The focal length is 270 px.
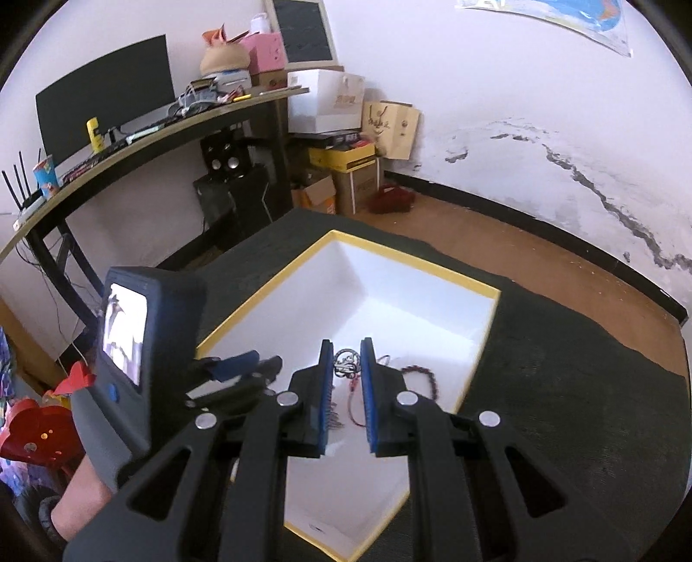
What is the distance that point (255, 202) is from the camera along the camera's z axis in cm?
106.9

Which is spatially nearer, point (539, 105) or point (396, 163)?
point (539, 105)

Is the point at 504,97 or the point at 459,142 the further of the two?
the point at 459,142

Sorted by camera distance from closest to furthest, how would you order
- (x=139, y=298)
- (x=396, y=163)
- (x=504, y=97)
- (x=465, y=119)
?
(x=139, y=298), (x=504, y=97), (x=465, y=119), (x=396, y=163)

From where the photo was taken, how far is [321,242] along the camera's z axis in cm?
36.5

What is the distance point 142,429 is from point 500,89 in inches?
64.18

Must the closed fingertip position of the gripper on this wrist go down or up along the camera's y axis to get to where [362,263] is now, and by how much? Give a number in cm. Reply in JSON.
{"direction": "up", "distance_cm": 6.6}

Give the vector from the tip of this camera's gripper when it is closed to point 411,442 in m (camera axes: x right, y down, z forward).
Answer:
(0.017, 0.009, -0.065)

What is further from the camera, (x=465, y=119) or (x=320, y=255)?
(x=465, y=119)

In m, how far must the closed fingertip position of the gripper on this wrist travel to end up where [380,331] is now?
0.25

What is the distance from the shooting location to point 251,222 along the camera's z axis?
43.33 inches

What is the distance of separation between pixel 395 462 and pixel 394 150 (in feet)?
5.01

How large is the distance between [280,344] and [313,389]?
0.974 ft

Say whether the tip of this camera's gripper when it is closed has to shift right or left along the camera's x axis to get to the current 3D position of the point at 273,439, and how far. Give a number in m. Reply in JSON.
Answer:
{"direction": "left", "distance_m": 0.021}

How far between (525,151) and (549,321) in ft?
3.96

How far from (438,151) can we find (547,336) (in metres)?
1.40

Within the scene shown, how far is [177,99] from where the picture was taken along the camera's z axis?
2.495 feet

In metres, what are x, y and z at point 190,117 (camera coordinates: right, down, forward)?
(-0.443, -0.472, 0.542)

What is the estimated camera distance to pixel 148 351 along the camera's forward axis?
90mm

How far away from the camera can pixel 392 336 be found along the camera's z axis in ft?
1.20

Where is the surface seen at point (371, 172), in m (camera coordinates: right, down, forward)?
(0.140, -0.638, 1.421)

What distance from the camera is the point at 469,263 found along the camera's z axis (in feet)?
3.81

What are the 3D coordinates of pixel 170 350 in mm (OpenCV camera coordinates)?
(-81, 31, 99)

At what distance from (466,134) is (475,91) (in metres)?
0.28

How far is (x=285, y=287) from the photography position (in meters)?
0.34

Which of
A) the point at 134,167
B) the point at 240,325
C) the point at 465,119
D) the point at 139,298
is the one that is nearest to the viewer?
the point at 139,298

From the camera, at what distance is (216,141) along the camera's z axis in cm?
89.8
